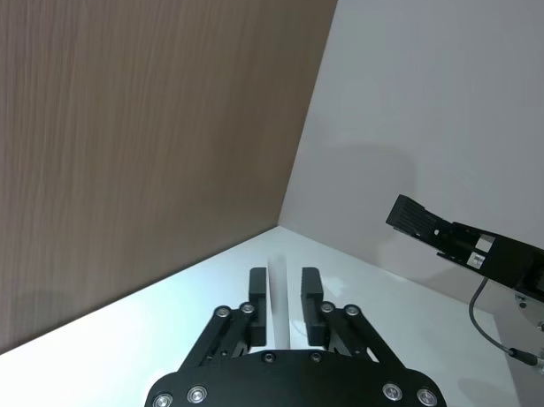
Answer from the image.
is the camera less than 18 cm away from the surface at <25, 232> -> No.
Work out whether the surface at <438, 315> or the surface at <16, 367> is the more distant one. -> The surface at <438, 315>.
What's the distance from my viewpoint to the surface at <227, 260>? -> Around 64.2 cm.
Can you tell me which is farther away, the surface at <480, 168> or the surface at <70, 47>? -> The surface at <480, 168>.
How much distance lies between the surface at <402, 262> and the surface at <438, 315>, point to point? -> Around 14.7 cm.
